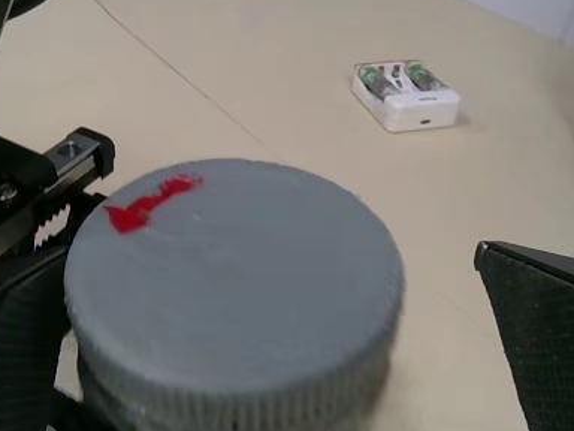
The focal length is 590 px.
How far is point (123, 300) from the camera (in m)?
0.078
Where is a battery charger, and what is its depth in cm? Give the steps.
Location: (404, 95)
Edge pixels: (358, 100), (454, 91)
Size in the image = √((454 - 358)² + (100 - 91)²) = 96 px
Actual size ≈ 7.6 cm
Distance from the camera = focal length × actual size / size in the image = 590 × 7.6 / 96 = 46.7 cm
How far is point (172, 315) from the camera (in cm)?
7.6
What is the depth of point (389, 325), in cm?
8.3
